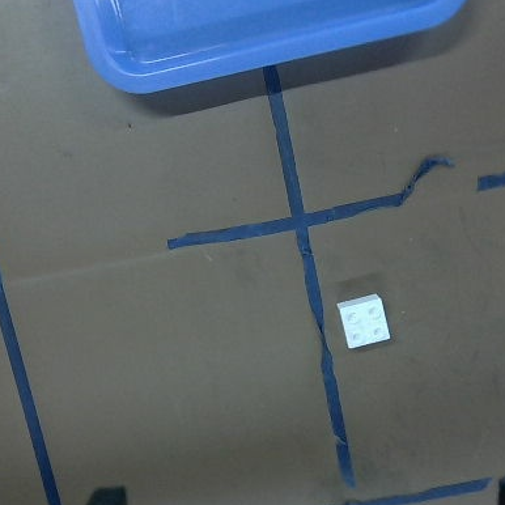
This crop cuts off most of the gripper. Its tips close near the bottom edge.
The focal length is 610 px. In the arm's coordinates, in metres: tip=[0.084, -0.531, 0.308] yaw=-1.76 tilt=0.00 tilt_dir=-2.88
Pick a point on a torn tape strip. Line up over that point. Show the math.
Torn tape strip: pixel (419, 177)
Going straight down, the gripper lands at: (280, 308)
Error right in the image: about 0.105 m
Error up in the image: about 0.097 m
Image right, in the arm's axes = (cos(yaw), sin(yaw)) = (cos(-1.76), sin(-1.76)) = (-0.188, -0.982)
Image up, in the arm's axes = (-sin(yaw), cos(yaw)) = (0.982, -0.188)
Move = error right * image right + error up * image up = 0.105 * (-0.188, -0.982) + 0.097 * (0.982, -0.188) = (0.076, -0.121) m
Target = tip + move = (0.084, -0.531) + (0.076, -0.121) = (0.160, -0.652) m
Length of the move = sqrt(0.076^2 + (-0.121)^2) = 0.143 m
Lined up before the move (within 0.02 m)? 0.143 >= 0.02, so no
